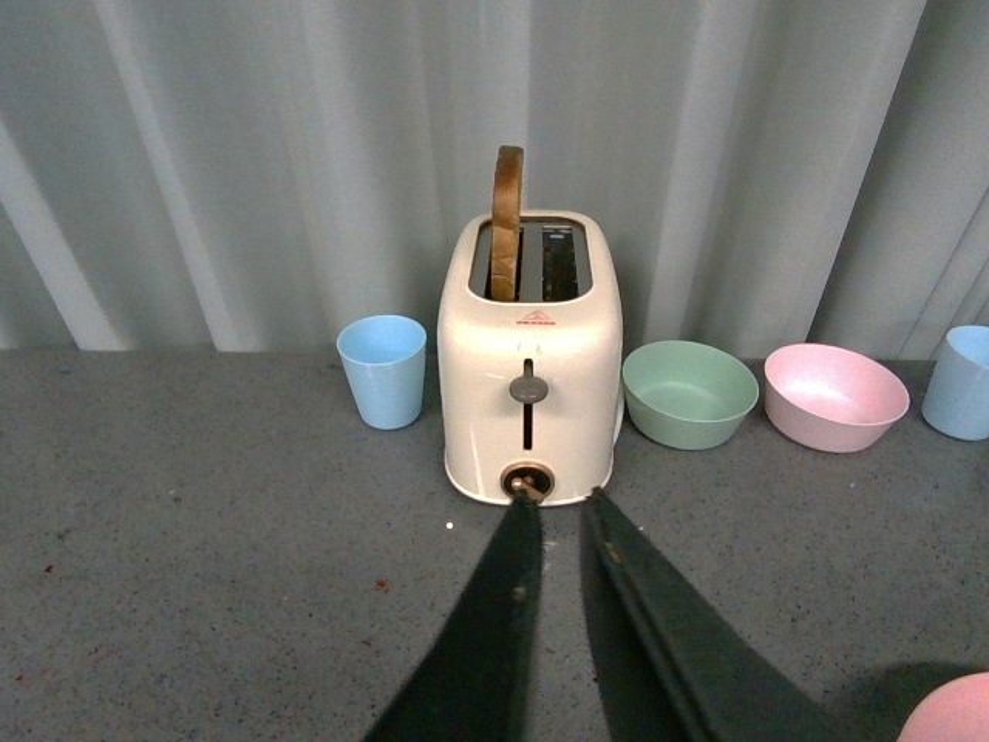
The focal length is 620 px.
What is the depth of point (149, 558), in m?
0.451
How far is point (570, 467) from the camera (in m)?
0.446
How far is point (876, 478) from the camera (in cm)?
51.3
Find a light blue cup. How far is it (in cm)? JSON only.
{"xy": [382, 348], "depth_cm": 58.1}
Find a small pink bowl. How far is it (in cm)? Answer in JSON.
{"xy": [832, 401], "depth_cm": 58.9}
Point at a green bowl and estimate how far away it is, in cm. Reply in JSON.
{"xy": [691, 393], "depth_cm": 60.6}
